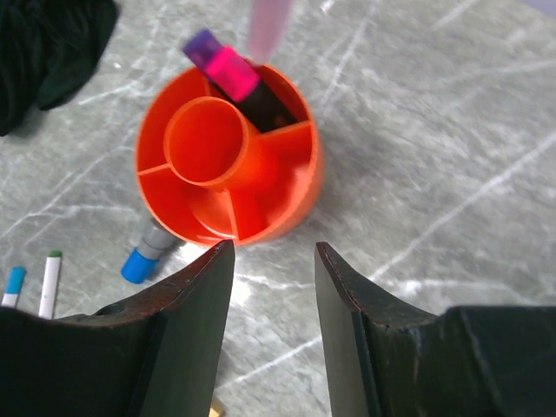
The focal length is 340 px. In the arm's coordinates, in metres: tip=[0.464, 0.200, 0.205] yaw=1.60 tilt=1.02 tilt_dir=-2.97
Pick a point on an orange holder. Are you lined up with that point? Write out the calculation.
Orange holder: at (219, 180)
Spot straight below the gripper: (325, 250)
Offset right in the picture ≈ -0.057 m
Offset up in the picture ≈ 0.048 m
Picture right, in the arm's axes = (cos(yaw), sin(yaw)) = (cos(1.60), sin(1.60)) = (-0.029, 1.000)
Picture up, in the arm's axes = (-sin(yaw), cos(yaw)) = (-1.000, -0.029)
Move = offset right × picture right + offset up × picture up = -0.057 × (-0.029, 1.000) + 0.048 × (-1.000, -0.029) = (-0.046, -0.058) m
Target = tip + move = (0.464, 0.200) + (-0.046, -0.058) = (0.418, 0.142) m
Length of the move = √((-0.046)² + (-0.058)²) = 0.074 m
Lined up (within 0.02 m)? 0.074 ≥ 0.02, so no
